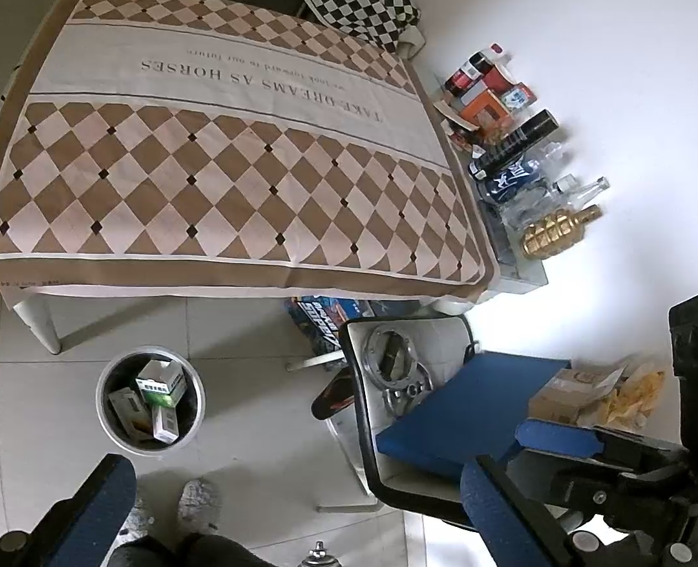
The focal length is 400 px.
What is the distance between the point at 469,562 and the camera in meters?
1.02

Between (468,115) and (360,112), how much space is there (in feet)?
1.38

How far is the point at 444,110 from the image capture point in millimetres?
990

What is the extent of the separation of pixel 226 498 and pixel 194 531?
0.552 ft

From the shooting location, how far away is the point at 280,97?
2.178 ft

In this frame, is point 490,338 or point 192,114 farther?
point 490,338

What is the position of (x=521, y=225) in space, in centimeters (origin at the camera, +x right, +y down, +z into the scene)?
(43.7, -15.6, 92.6)

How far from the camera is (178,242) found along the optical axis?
46.0 centimetres

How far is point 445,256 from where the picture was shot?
0.73 m

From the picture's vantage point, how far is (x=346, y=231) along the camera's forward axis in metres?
0.61

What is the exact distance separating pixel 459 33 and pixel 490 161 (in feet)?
2.17

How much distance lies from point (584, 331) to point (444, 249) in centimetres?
44.5

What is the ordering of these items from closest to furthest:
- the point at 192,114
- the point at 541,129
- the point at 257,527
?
1. the point at 192,114
2. the point at 541,129
3. the point at 257,527

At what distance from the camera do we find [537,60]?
92.4cm

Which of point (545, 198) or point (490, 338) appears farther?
point (490, 338)

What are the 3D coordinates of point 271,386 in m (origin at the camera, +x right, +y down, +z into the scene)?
(-0.244, 0.326, 1.210)

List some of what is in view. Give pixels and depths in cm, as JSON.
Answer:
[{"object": "blue cushion", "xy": [459, 412], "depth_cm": 82.9}, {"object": "table", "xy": [85, 273], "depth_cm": 41.5}, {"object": "round grey trash bin", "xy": [189, 427], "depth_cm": 80.5}]

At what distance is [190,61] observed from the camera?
590mm
